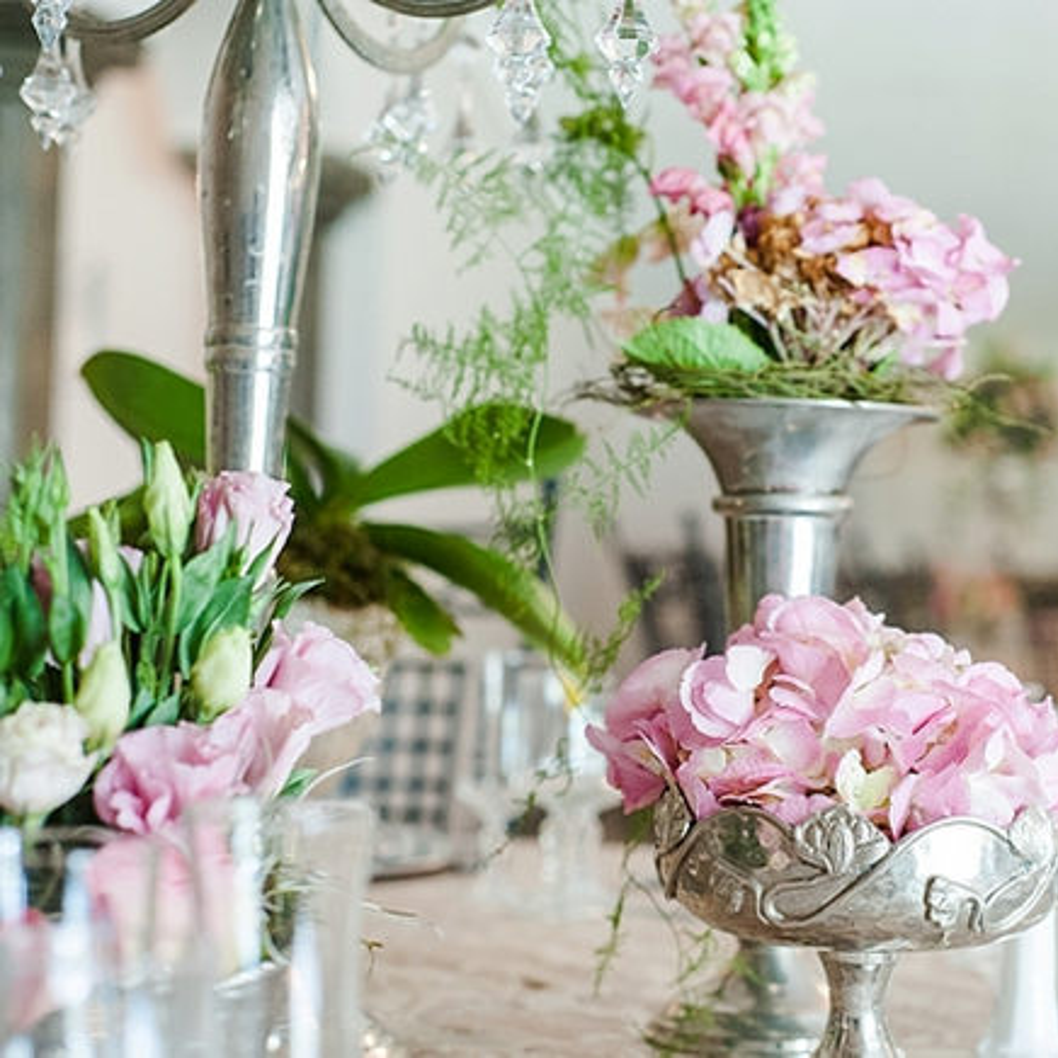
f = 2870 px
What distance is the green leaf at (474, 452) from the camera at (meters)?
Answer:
1.504
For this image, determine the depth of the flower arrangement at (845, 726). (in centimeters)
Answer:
122.6
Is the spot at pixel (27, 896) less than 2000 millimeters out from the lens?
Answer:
yes
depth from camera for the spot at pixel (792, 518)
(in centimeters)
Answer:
147.3
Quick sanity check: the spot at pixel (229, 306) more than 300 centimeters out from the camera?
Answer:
no
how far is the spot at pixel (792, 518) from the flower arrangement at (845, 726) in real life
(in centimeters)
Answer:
26.4
